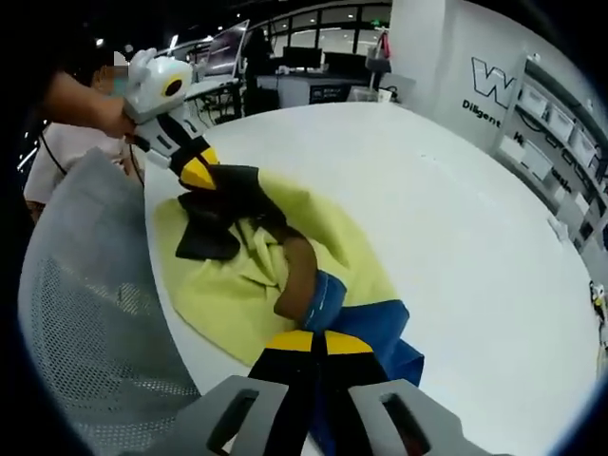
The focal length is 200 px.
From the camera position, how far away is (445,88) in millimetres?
1538

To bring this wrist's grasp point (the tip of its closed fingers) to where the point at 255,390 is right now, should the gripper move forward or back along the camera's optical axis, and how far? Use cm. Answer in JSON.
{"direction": "back", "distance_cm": 7.6}

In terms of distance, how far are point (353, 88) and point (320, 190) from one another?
223.9cm

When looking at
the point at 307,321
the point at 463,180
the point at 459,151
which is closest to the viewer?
the point at 307,321

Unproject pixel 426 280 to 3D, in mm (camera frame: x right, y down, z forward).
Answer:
(129, 51, 206)

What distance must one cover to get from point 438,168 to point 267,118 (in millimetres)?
503

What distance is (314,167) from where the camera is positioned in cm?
33.6

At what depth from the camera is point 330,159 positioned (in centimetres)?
36.1

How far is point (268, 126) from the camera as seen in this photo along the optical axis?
473 millimetres

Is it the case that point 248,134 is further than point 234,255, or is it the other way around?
point 248,134

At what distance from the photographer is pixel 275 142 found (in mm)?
402

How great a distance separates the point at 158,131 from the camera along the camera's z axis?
5.99 inches

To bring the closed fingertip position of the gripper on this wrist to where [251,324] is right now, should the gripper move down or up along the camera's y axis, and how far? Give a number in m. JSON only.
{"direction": "down", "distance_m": 0.023}

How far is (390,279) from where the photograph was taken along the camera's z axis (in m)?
0.205

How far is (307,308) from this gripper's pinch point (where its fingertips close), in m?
0.029

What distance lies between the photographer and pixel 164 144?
15.9cm

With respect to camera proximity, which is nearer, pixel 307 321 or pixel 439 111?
pixel 307 321

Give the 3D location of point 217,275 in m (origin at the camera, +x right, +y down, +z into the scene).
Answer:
(-0.101, 0.040, 0.187)

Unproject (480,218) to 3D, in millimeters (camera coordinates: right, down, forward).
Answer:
(324, -38, 296)

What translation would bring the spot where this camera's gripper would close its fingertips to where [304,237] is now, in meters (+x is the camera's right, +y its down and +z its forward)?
(-0.020, -0.056, 0.043)

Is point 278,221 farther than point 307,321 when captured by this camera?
Yes

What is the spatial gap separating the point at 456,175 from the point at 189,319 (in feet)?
1.911

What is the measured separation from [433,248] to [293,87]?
235.4 cm

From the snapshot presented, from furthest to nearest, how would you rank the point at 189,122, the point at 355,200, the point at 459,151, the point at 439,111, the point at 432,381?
the point at 439,111 → the point at 459,151 → the point at 355,200 → the point at 189,122 → the point at 432,381

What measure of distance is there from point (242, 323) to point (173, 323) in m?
0.079

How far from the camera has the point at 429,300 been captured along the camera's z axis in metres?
0.189

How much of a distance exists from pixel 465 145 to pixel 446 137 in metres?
0.104
